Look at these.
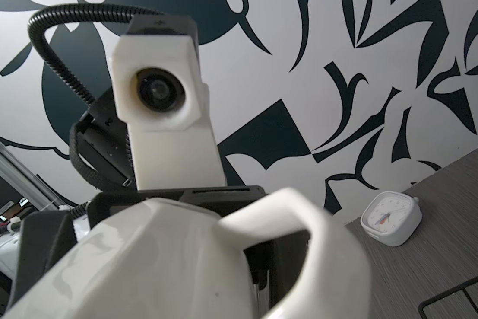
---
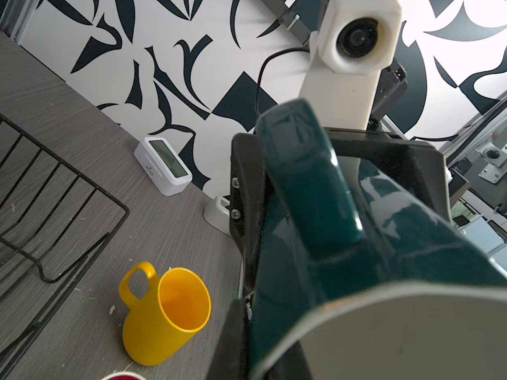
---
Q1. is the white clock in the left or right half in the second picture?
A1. left

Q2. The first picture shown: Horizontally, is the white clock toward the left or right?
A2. right

